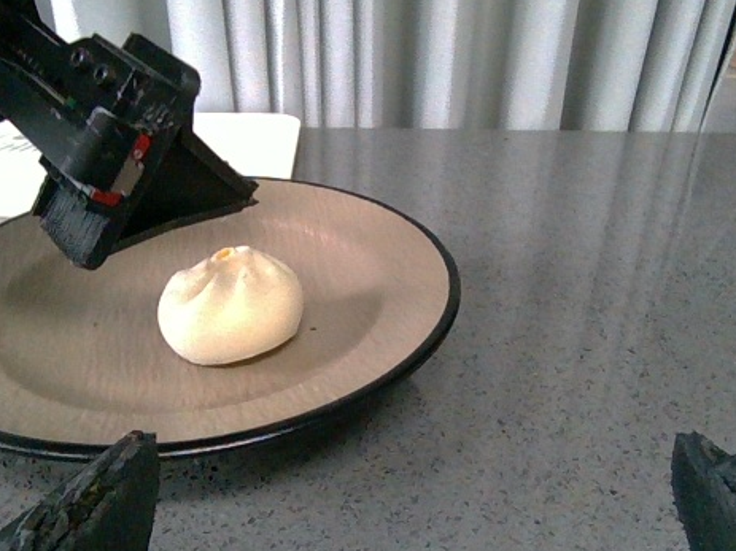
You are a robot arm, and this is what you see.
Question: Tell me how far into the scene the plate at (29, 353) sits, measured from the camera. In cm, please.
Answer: 24.8

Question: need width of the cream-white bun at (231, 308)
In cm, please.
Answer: 5.6

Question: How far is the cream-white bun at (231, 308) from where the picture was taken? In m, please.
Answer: 0.238

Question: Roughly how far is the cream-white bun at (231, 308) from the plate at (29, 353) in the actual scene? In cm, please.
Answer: 8.4

